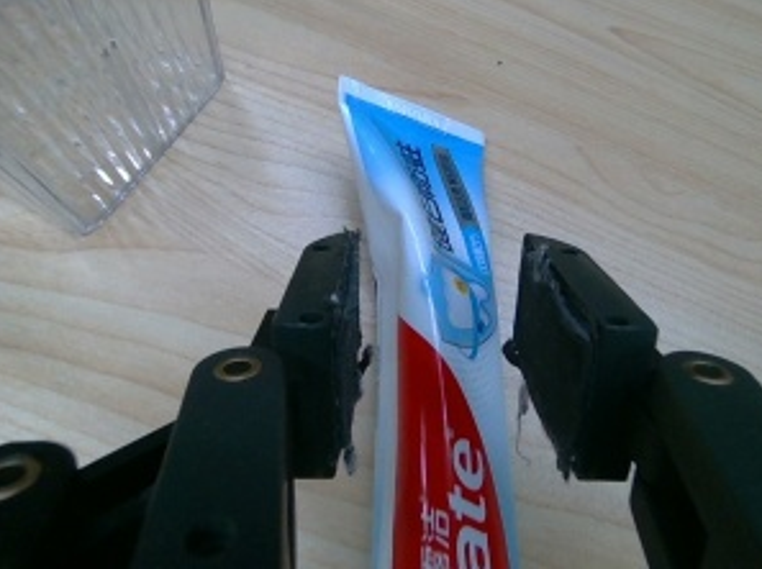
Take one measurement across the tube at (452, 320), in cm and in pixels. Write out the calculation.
Actual span ≈ 3.2 cm
Opposite edges: (377, 326), (497, 317)
Span in pixels = √((497 - 377)² + (326 - 317)²) = 120 px
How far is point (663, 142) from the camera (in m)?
0.206
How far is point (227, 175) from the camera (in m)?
0.190
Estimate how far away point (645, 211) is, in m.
0.195
